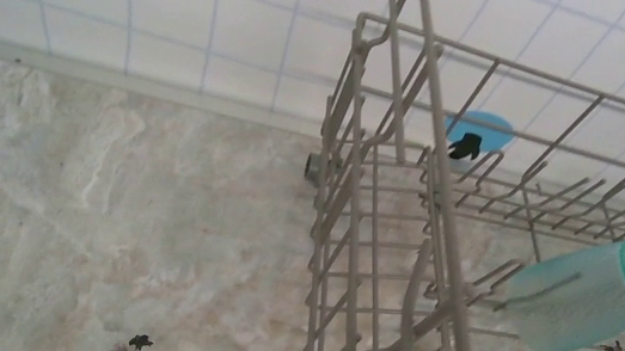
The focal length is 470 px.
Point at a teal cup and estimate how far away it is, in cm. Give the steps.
Location: (586, 295)
Edge pixels: (574, 253), (603, 341)
Size in pixels = sqrt((603 - 574)^2 + (341 - 253)^2) = 93 px
Physical size ≈ 6.7 cm
Depth = focal length * physical size / size in pixels = 470 * 6.7 / 93 = 33.9 cm
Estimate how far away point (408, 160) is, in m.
0.539
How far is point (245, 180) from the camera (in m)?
0.433
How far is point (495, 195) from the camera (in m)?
0.549
